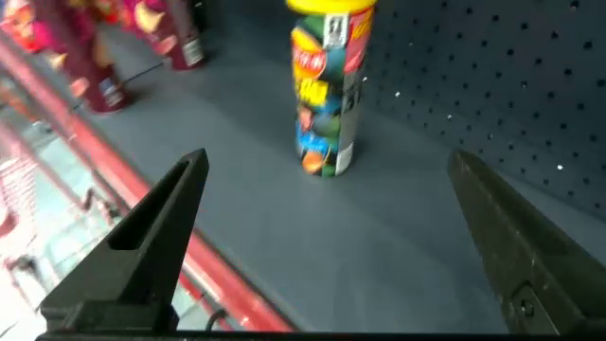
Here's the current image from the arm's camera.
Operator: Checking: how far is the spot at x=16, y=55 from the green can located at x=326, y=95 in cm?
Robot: ~62.5 cm
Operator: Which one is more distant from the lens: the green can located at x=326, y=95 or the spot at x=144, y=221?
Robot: the green can located at x=326, y=95
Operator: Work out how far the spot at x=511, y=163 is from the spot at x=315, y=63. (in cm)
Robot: ~27.3 cm
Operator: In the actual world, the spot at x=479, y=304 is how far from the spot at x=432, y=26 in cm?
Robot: ~28.0 cm
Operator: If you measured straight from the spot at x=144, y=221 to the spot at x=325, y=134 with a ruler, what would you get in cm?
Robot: ~23.4 cm
